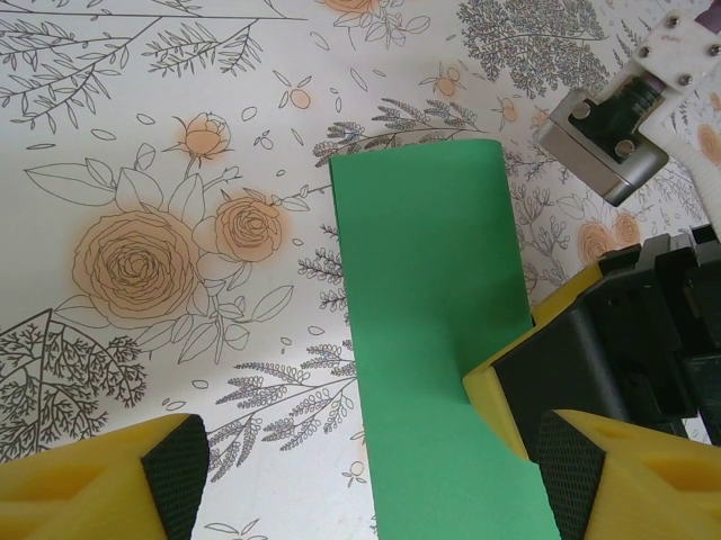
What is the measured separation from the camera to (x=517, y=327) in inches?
8.01

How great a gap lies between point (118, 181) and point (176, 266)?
35 millimetres

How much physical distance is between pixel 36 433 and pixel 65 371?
1.9 cm

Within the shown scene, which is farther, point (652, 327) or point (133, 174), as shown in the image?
point (133, 174)

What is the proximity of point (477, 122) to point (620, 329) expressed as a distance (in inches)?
6.04

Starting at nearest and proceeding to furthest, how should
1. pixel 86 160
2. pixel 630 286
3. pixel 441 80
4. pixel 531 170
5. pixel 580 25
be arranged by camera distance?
pixel 630 286
pixel 86 160
pixel 441 80
pixel 531 170
pixel 580 25

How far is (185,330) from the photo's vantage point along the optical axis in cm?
15.5

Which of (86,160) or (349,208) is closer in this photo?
(86,160)

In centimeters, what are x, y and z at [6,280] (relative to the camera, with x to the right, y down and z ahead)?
(-11.0, 0.3, 13.3)

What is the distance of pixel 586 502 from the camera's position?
7.5cm

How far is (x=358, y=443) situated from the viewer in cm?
17.9

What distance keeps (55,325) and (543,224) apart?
241 millimetres

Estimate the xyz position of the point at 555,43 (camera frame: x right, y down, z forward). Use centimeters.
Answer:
(13.2, -15.7, 30.0)

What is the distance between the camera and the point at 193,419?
0.087 m

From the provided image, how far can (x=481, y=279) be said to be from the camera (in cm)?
20.4

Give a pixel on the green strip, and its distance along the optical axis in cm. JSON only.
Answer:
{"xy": [434, 293], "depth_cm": 19.8}

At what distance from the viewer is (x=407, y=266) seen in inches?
7.78

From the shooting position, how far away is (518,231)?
0.247 metres
